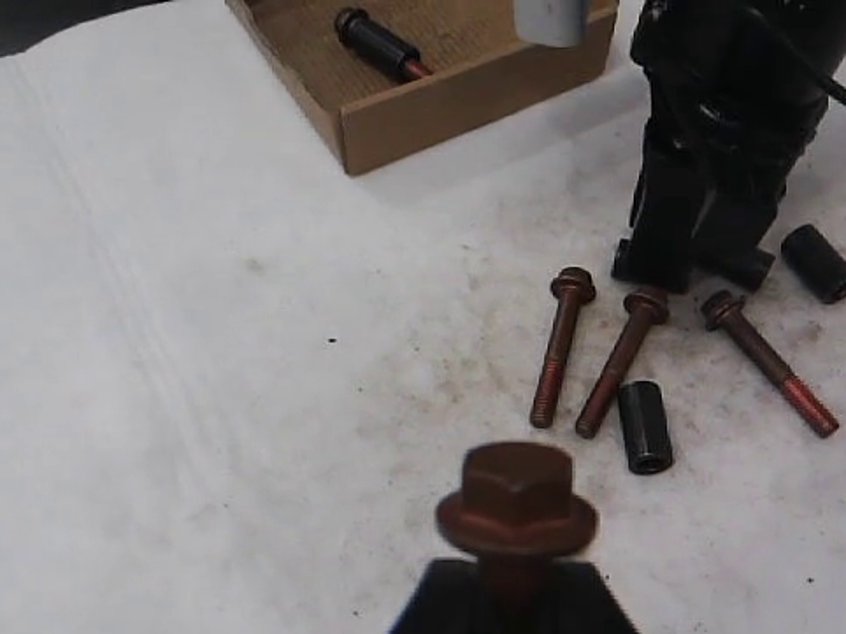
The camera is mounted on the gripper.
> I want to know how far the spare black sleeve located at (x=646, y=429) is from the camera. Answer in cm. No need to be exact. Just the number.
34
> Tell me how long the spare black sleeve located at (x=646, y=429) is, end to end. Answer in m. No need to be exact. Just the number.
0.04
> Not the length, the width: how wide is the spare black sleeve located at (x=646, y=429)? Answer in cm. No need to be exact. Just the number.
2
